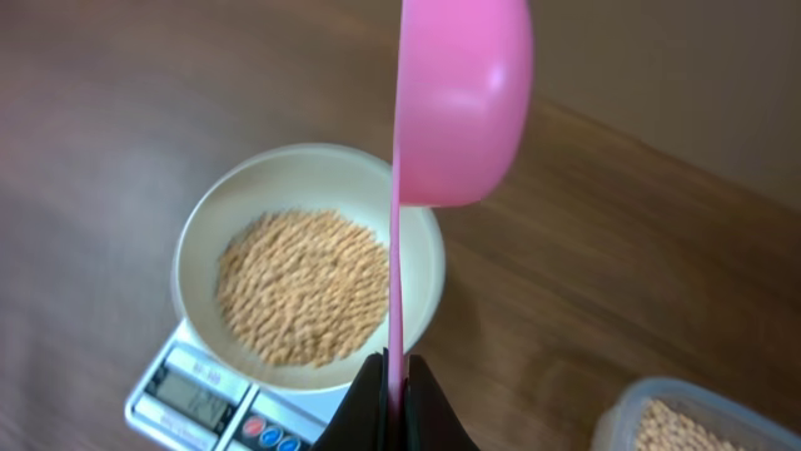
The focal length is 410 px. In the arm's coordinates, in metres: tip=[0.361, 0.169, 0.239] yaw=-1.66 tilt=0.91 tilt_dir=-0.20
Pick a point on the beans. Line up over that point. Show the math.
Beans: at (301, 282)
Spot straight below the gripper: (351, 414)
Gap right in the image ≈ -0.045 m
Gap up in the image ≈ 0.085 m
Image right, in the arm's axes = (cos(yaw), sin(yaw)) = (cos(-1.66), sin(-1.66)) = (-0.089, -0.996)
Image up, in the arm's axes = (-sin(yaw), cos(yaw)) = (0.996, -0.089)
Move = gap right × image right + gap up × image up = -0.045 × (-0.089, -0.996) + 0.085 × (0.996, -0.089) = (0.089, 0.037) m
Target = tip + move = (0.361, 0.169) + (0.089, 0.037) = (0.450, 0.206) m
Length of the move = √(0.089² + 0.037²) = 0.096 m
Lined up already (within 0.02 m)? 0.096 ≥ 0.02, so no
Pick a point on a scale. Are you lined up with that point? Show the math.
Scale: at (188, 395)
Spot straight below the gripper: (351, 414)
Gap right in the image ≈ -0.119 m
Gap up in the image ≈ 0.009 m
Image right, in the arm's axes = (cos(yaw), sin(yaw)) = (cos(-1.66), sin(-1.66)) = (-0.089, -0.996)
Image up, in the arm's axes = (-sin(yaw), cos(yaw)) = (0.996, -0.089)
Move = gap right × image right + gap up × image up = -0.119 × (-0.089, -0.996) + 0.009 × (0.996, -0.089) = (0.020, 0.118) m
Target = tip + move = (0.361, 0.169) + (0.020, 0.118) = (0.381, 0.287) m
Length of the move = √(0.020² + 0.118²) = 0.120 m
Lined up (within 0.02 m)? 0.120 ≥ 0.02, so no
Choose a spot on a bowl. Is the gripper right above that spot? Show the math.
Bowl: at (198, 232)
Spot straight below the gripper: (351, 414)
Gap right in the image ≈ -0.113 m
Gap up in the image ≈ 0.104 m
Image right, in the arm's axes = (cos(yaw), sin(yaw)) = (cos(-1.66), sin(-1.66)) = (-0.089, -0.996)
Image up, in the arm's axes = (-sin(yaw), cos(yaw)) = (0.996, -0.089)
Move = gap right × image right + gap up × image up = -0.113 × (-0.089, -0.996) + 0.104 × (0.996, -0.089) = (0.114, 0.103) m
Target = tip + move = (0.361, 0.169) + (0.114, 0.103) = (0.475, 0.272) m
Length of the move = √(0.114² + 0.103²) = 0.154 m
Lined up (within 0.02 m)? 0.154 ≥ 0.02, so no
